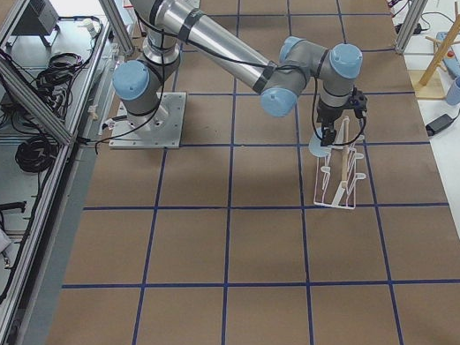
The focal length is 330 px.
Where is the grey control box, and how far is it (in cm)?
(40, 18), 218.8 cm
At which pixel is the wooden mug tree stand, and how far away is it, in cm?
(430, 82), 140.0 cm
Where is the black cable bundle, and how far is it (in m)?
(35, 153), 1.991 m
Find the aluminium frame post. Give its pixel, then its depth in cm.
(422, 2), 119.8 cm
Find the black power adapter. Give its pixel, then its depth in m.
(445, 120), 1.298 m
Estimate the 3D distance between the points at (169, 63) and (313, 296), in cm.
85.7
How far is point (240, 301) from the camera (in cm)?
92.1
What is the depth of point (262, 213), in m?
1.050
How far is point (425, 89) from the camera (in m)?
1.390
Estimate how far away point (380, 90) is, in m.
1.301
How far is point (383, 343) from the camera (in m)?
0.867
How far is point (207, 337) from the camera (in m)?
0.878
